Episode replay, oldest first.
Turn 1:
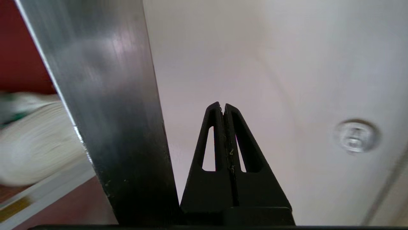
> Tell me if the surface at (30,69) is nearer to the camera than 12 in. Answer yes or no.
no
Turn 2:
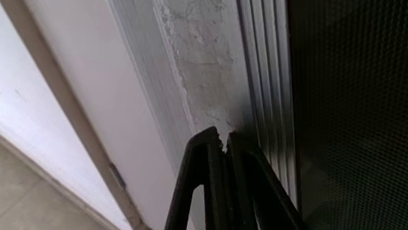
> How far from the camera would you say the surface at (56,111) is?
40.2 in
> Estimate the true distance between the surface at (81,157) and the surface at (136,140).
12.4 in
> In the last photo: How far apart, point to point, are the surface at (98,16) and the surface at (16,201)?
50.0 in
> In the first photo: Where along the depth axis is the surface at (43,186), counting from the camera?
22.4 in
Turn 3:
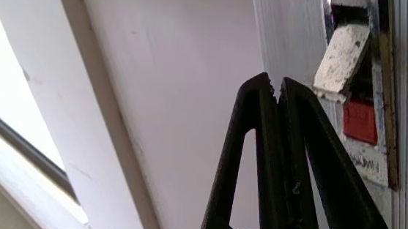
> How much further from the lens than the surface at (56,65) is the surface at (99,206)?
11.0 in
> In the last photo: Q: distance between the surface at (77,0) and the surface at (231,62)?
14.5 in
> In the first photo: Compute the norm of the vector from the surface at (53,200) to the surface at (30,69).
15.0 in
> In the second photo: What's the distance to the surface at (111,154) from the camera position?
42.6 in
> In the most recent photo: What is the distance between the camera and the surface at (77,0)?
32.3 in
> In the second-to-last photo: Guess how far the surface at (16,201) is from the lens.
67.8 in
